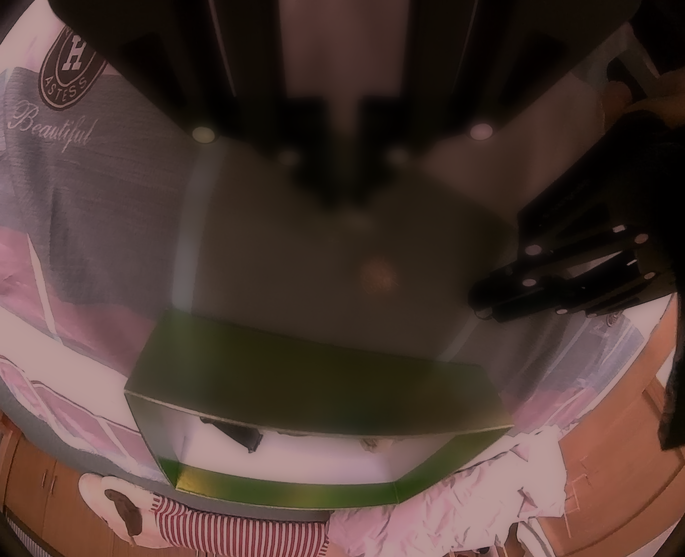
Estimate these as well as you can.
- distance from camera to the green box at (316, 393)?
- Around 14.8 centimeters.
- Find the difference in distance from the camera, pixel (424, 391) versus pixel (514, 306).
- Around 3.2 centimeters.
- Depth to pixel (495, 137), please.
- Around 12.8 centimeters.
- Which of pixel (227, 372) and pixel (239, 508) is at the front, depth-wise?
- Pixel (227, 372).
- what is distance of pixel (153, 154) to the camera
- Around 11.2 centimeters.
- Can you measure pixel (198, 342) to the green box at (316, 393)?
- Around 7.6 centimeters.
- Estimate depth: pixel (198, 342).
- Around 14.6 centimeters.
